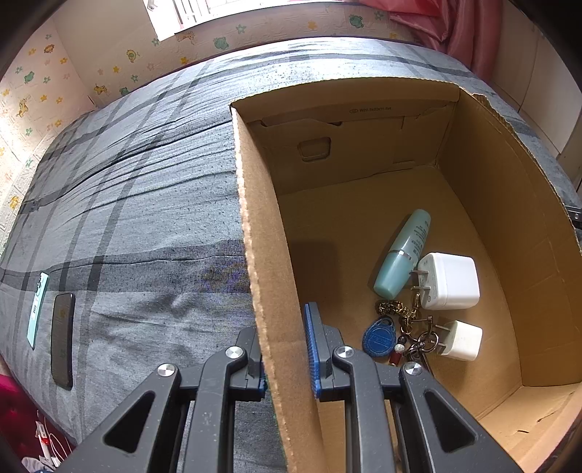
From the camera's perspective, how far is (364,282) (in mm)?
179

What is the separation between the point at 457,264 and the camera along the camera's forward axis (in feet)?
0.46

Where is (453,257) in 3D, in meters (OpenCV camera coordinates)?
(0.134, 0.004, 0.143)

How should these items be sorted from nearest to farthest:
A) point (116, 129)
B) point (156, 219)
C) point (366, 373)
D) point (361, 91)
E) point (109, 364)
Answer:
point (366, 373)
point (361, 91)
point (109, 364)
point (156, 219)
point (116, 129)

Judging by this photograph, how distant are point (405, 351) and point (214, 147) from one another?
1.146 ft

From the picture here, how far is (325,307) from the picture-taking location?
6.92 inches

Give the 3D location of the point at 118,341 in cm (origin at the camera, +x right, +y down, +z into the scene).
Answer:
(-18.9, 10.0, 18.4)

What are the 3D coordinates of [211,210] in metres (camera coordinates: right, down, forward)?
(-0.086, -0.047, 0.244)

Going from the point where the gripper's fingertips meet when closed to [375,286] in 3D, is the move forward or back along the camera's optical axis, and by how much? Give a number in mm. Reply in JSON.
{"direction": "forward", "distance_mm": 27}

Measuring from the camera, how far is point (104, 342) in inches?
7.26

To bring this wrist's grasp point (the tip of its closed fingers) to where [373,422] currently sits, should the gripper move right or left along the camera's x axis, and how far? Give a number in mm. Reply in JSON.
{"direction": "right", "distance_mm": 24}

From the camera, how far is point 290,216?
0.709 feet

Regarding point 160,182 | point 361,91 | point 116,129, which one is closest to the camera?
point 361,91

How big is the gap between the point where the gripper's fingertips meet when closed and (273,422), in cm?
9.4

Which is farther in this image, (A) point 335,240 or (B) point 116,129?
(B) point 116,129

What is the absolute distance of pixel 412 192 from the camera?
208 millimetres

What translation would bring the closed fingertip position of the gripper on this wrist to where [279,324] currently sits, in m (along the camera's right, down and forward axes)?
(-0.002, -0.008, -0.049)

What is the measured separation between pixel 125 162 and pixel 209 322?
1.341ft

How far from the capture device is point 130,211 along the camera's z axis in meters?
0.28

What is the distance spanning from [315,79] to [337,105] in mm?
338

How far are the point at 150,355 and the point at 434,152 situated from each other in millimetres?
374

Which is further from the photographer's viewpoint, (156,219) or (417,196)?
(156,219)

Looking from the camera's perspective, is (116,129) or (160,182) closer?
(160,182)

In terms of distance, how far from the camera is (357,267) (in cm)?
18.5

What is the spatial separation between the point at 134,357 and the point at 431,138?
0.39m

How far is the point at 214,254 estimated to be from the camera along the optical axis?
0.22 m

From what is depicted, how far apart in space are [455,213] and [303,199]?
17.0 cm
